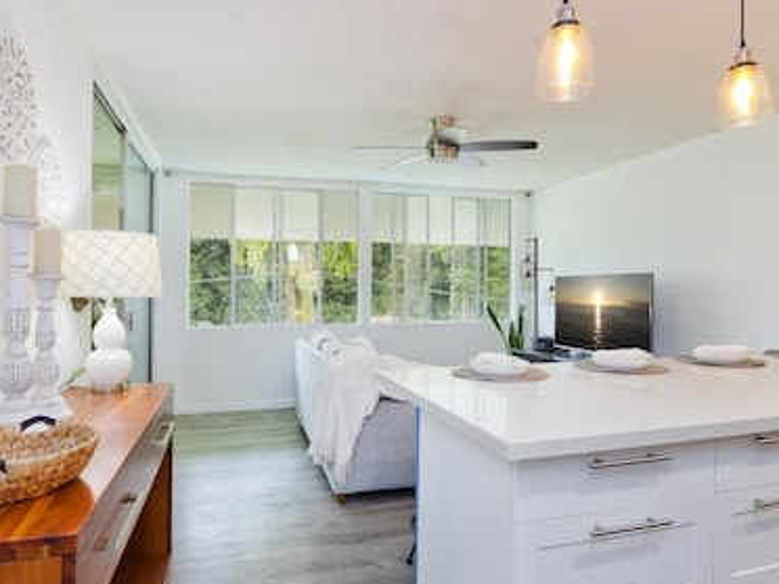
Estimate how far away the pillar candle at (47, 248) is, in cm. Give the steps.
Edges: (47, 226), (46, 275)
True size ~ 13.3 cm
Size in pixels = sqrt((47 - 46)**2 + (275 - 226)**2) = 49 px
Focal length ~ 520 px
Depth = focal length * true size / size in pixels = 520 * 13.3 / 49 = 141.1 cm
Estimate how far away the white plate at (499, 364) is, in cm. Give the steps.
Edges: (469, 362), (529, 368)
True size ~ 21.4 cm
Size in pixels = sqrt((529 - 469)**2 + (368 - 362)**2) = 60 px
Depth = focal length * true size / size in pixels = 520 * 21.4 / 60 = 185.5 cm
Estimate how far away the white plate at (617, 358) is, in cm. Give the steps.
Edges: (591, 362), (653, 358)
True size ~ 24.4 cm
Size in pixels = sqrt((653 - 591)**2 + (362 - 358)**2) = 62 px
Depth = focal length * true size / size in pixels = 520 * 24.4 / 62 = 204.6 cm
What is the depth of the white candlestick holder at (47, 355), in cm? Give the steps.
Edges: (40, 274), (50, 416)
True size ~ 39.3 cm
Size in pixels = sqrt((50 - 40)**2 + (416 - 274)**2) = 142 px
Depth = focal length * true size / size in pixels = 520 * 39.3 / 142 = 143.9 cm
